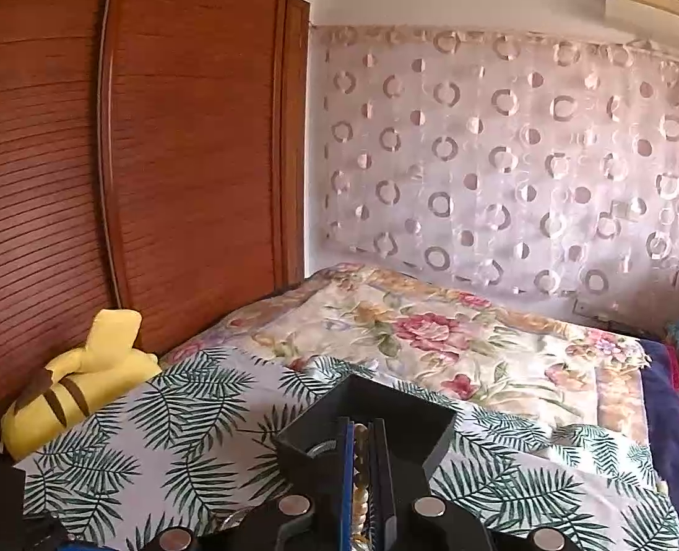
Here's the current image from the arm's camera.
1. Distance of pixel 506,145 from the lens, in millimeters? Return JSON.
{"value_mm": 1816}
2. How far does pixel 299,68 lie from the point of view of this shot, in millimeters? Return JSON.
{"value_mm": 2109}
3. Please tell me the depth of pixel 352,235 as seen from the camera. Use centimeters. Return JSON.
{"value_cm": 242.9}
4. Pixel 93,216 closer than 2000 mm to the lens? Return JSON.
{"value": true}
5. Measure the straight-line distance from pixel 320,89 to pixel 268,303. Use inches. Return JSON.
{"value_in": 62.8}
